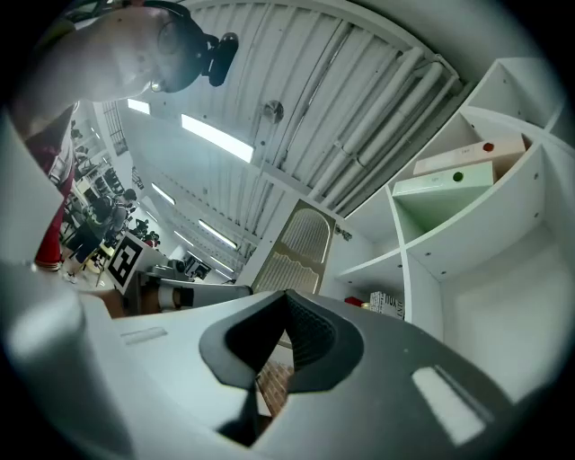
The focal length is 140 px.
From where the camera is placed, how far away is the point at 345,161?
100.3 cm

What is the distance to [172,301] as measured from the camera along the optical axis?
4.34 inches

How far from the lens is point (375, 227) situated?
0.618 m

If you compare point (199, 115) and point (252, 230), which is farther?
point (252, 230)

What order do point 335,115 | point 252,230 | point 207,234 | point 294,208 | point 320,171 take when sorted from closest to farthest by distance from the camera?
point 294,208
point 335,115
point 320,171
point 252,230
point 207,234

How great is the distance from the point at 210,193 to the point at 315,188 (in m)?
2.459

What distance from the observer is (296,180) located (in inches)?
68.66

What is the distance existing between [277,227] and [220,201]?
2758 mm

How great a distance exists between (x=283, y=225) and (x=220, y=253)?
4.863 metres

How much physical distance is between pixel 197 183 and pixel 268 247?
3.122 meters

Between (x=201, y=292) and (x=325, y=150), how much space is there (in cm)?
160.4

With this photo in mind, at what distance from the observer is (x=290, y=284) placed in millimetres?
418

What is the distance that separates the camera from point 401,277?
324 mm

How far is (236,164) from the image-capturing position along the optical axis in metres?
1.920

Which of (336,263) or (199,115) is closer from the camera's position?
(336,263)

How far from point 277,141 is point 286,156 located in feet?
0.706

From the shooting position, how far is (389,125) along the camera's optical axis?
26.56 inches

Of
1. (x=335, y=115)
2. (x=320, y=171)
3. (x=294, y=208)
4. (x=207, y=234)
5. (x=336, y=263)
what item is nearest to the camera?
(x=336, y=263)

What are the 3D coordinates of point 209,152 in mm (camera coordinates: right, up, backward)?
(-1309, 1241, -1910)

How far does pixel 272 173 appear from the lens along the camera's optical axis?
161.9 cm

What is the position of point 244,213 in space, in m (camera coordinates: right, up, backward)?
(-0.912, 0.281, -2.751)

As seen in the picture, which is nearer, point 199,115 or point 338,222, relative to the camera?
point 338,222

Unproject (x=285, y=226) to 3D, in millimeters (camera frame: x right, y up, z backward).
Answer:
(-13, 0, -527)
